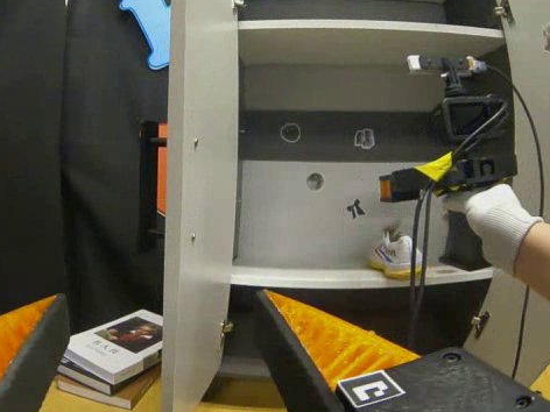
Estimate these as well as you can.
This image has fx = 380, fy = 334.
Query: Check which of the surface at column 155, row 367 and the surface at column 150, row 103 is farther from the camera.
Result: the surface at column 150, row 103
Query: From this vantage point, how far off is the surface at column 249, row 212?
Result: 0.732 m
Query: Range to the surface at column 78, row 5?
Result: 0.838 m
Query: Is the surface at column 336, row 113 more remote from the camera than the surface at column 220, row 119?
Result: yes
